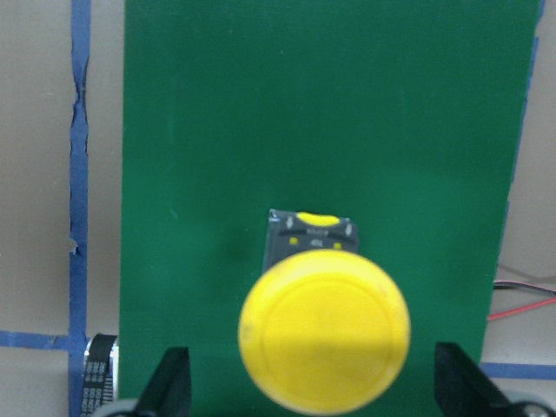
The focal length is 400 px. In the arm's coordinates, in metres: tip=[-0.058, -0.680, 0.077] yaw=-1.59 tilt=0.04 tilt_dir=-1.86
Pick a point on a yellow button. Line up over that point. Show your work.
Yellow button: pixel (323, 332)
Spot straight below the gripper: (309, 353)
Error right in the image ≈ 0.003 m
Error up in the image ≈ 0.021 m
Image right, in the arm's axes = (cos(yaw), sin(yaw)) = (cos(-1.59), sin(-1.59)) = (-0.019, -1.000)
Image up, in the arm's axes = (-sin(yaw), cos(yaw)) = (1.000, -0.019)
Move = error right × image right + error up × image up = 0.003 × (-0.019, -1.000) + 0.021 × (1.000, -0.019) = (0.021, -0.003) m
Goal = tip + move = (-0.058, -0.680) + (0.021, -0.003) = (-0.037, -0.683) m
Distance to move = √(0.021² + (-0.003)²) = 0.021 m
Lined up before the move (within 0.02 m)? 0.021 ≥ 0.02, so no
